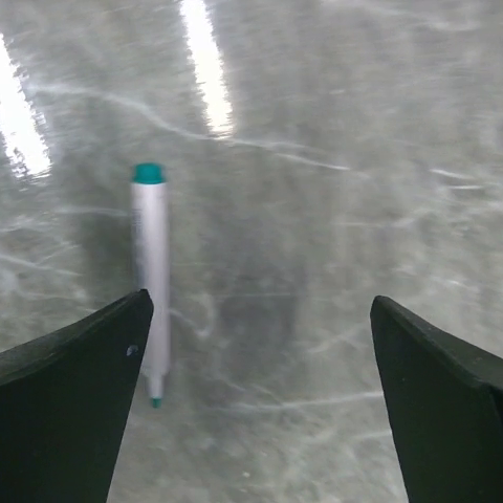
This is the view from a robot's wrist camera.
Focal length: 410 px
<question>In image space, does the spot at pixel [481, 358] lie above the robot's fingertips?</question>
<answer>No.</answer>
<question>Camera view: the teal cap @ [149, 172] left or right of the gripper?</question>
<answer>left</answer>
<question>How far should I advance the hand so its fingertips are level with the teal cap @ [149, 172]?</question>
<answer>About 4.3 cm, forward only.</answer>
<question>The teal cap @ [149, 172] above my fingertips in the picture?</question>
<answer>Yes.</answer>
